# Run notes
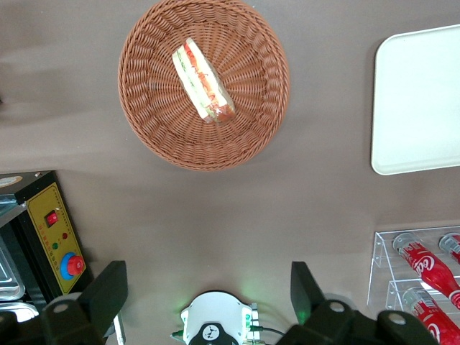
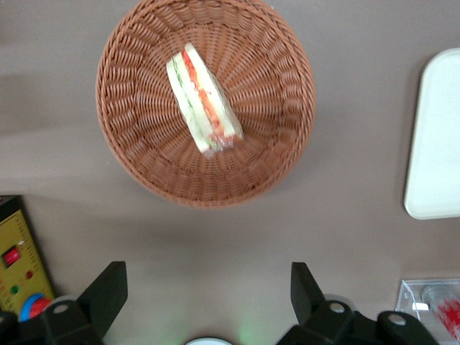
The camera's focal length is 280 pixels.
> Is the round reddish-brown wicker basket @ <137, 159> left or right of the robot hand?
Left.
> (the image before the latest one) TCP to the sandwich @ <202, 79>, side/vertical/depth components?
Left 3.2 cm, then up 15.5 cm, then forward 30.0 cm.
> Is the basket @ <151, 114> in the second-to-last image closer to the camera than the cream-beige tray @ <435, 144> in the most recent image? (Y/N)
N.
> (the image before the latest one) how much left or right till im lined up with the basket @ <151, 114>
Left 14.0 cm.
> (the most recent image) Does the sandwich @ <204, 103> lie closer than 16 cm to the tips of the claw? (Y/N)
N.
